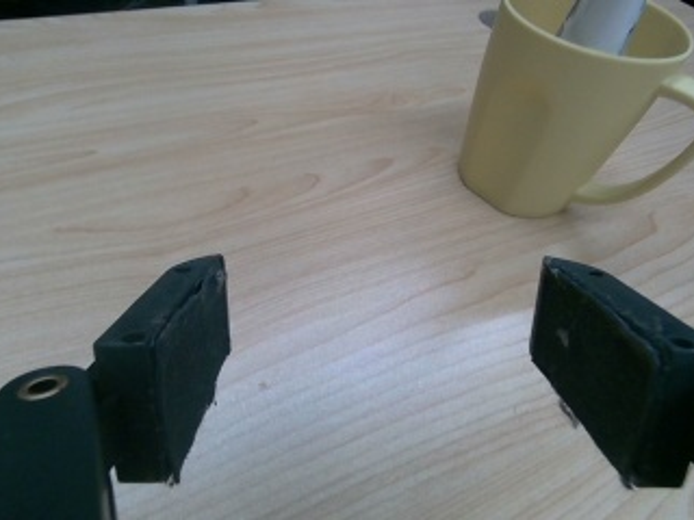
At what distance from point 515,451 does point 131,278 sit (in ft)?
0.60

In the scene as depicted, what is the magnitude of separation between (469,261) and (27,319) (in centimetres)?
21.1

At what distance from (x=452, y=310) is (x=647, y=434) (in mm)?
159

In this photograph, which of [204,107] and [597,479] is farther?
[204,107]

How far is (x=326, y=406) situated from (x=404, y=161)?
0.17 m

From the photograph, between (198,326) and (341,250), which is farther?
(341,250)

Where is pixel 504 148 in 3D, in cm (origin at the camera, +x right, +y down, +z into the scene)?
(8.3, -5.9, 24.9)

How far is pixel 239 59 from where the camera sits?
0.35 meters

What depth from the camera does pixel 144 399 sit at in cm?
6.8

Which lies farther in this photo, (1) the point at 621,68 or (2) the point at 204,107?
(2) the point at 204,107

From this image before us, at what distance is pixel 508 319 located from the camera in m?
0.23

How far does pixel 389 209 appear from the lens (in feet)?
0.88

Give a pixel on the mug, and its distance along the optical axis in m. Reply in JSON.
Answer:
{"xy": [571, 107], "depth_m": 0.214}

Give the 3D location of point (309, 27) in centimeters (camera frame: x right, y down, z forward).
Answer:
(-3.2, -19.8, 39.7)

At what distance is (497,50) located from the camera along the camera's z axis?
8.97 inches

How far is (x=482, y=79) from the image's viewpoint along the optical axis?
248 mm

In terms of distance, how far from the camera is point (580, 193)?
0.863ft

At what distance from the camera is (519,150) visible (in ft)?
0.80
